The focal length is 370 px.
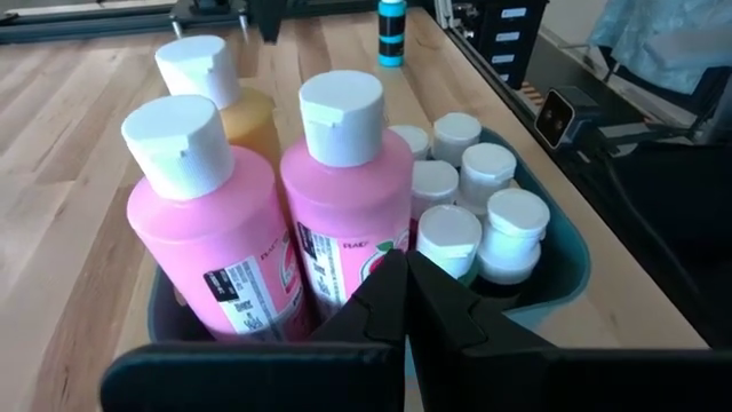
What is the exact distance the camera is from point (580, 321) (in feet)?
0.77

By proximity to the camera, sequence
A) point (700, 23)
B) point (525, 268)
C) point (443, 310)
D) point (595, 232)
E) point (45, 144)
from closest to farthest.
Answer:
point (443, 310) < point (525, 268) < point (595, 232) < point (45, 144) < point (700, 23)

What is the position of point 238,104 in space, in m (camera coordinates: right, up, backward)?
(-0.050, 0.040, -0.143)

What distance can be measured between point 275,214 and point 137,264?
0.21 m

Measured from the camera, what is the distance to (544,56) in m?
2.62

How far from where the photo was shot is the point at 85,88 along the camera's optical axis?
0.48 meters

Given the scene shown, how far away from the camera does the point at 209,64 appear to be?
12.6 centimetres

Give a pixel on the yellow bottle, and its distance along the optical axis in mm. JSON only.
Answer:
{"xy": [235, 115], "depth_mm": 140}

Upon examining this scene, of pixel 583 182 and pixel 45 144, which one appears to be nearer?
pixel 583 182

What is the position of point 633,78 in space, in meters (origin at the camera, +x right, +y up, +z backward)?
(1.540, 0.759, -2.130)

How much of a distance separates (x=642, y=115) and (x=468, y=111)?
7.265 ft

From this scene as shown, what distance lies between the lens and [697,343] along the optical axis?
0.726 feet

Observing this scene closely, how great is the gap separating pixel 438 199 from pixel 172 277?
0.387ft

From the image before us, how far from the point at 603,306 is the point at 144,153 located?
0.27 meters

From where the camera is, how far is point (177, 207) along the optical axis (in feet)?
0.37

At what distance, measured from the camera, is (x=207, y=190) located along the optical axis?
112mm

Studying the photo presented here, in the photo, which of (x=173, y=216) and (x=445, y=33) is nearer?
(x=173, y=216)

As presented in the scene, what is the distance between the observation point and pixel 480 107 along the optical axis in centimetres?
41.5
